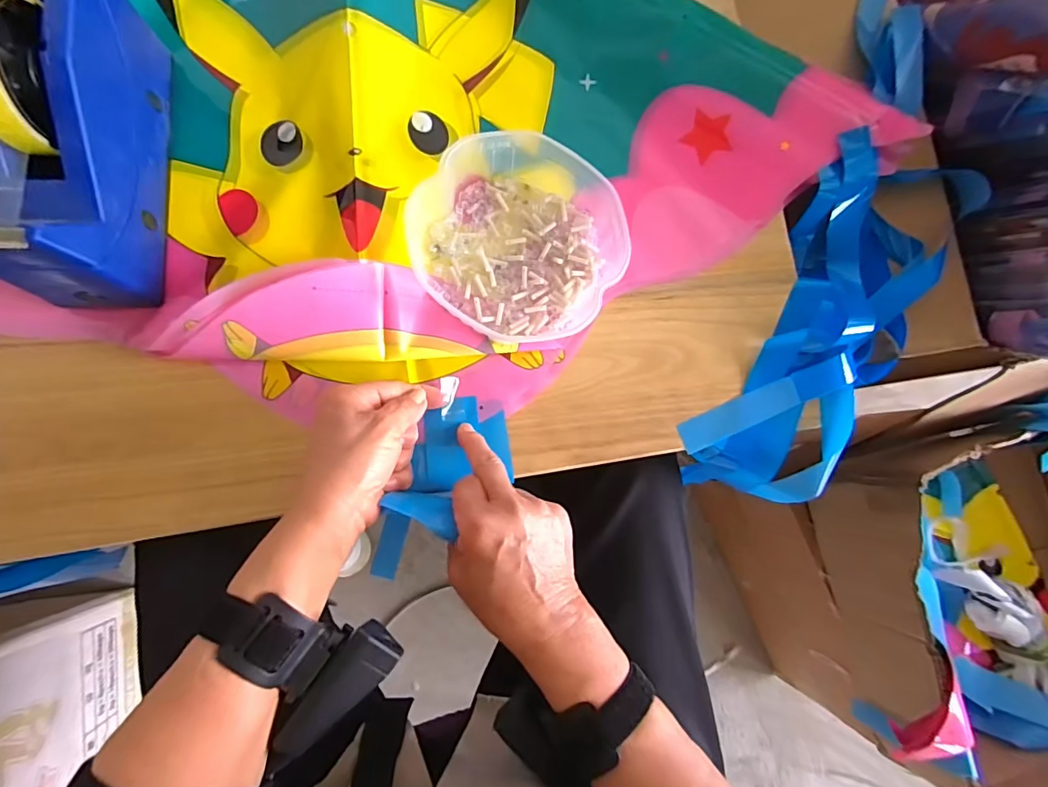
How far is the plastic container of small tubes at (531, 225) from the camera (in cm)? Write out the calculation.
Edges: (405, 237), (629, 237)
Real size ~ 17.2 cm
Size in pixels = 629 - 405 = 224 px
Focal length ~ 490 px
Distance = focal length * real size / size in pixels = 490 * 17.2 / 224 = 37.6 cm
